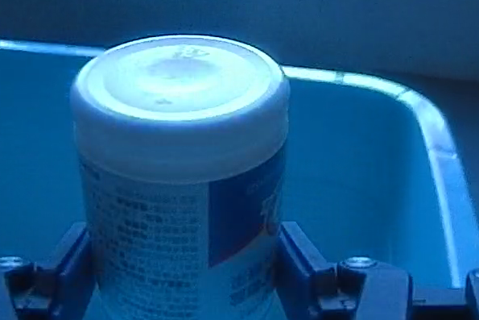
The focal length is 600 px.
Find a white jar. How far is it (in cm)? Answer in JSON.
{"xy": [183, 197], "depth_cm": 10.3}
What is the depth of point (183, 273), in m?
0.110
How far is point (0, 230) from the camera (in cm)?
33.4
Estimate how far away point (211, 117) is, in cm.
9.9
